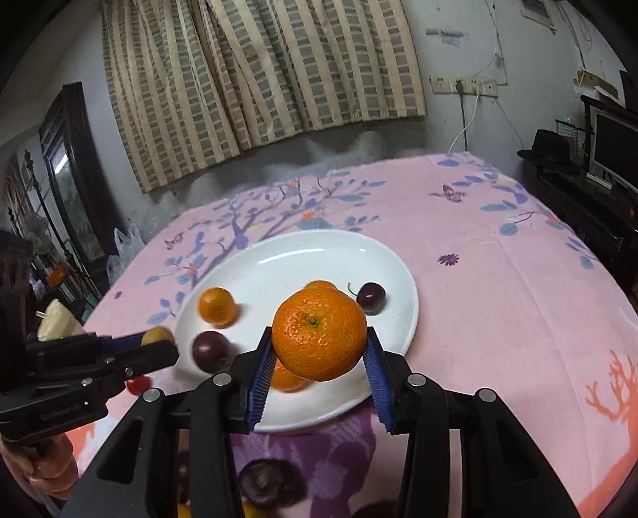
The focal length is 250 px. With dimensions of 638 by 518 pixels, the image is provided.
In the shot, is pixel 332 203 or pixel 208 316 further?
pixel 332 203

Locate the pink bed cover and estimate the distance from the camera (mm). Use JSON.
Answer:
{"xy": [499, 299], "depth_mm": 195}

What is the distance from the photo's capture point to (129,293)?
389 mm

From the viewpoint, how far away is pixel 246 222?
1.562 feet

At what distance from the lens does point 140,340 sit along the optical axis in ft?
0.453

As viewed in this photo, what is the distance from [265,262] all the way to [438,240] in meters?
0.233

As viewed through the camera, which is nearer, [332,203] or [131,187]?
[332,203]

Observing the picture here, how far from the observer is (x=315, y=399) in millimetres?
174

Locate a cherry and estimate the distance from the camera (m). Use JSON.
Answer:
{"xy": [371, 297], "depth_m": 0.219}

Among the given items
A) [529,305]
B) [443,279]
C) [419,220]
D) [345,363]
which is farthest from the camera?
[419,220]

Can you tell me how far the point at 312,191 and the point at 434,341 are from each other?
417mm

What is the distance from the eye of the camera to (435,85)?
2.372 feet

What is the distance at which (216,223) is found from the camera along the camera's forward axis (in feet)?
1.681

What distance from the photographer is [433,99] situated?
30.03 inches

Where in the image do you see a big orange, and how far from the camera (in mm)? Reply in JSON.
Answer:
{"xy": [319, 334], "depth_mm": 100}

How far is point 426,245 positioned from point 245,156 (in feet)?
3.264

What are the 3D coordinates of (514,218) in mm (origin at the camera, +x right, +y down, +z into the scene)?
(282, -77, 270)

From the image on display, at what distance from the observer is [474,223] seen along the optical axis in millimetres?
297

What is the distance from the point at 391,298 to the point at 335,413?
127 millimetres

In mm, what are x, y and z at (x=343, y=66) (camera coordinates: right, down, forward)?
(86, -785, 694)
